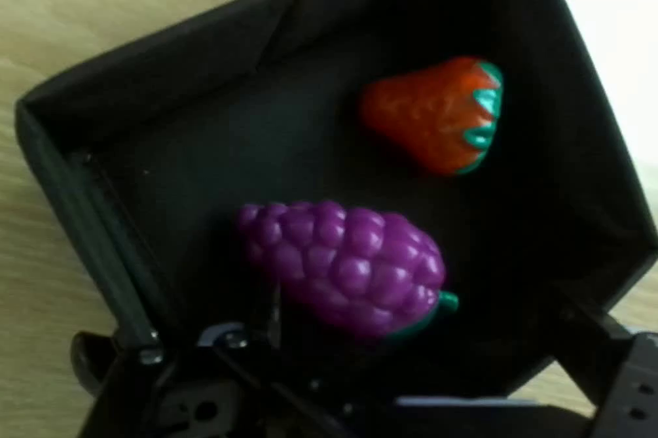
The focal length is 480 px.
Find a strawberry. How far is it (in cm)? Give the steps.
Location: (428, 117)
Edge pixels: (385, 137), (500, 102)
Apparent span = √((500 − 385)² + (137 − 102)²) = 120 px
True span ≈ 4.6 cm
Depth = focal length × true span / apparent span = 480 × 4.6 / 120 = 18.4 cm
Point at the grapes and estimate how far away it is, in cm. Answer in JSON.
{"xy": [349, 267], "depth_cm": 15.7}
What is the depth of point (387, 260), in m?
0.159
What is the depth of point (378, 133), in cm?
19.6
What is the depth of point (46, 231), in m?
0.166
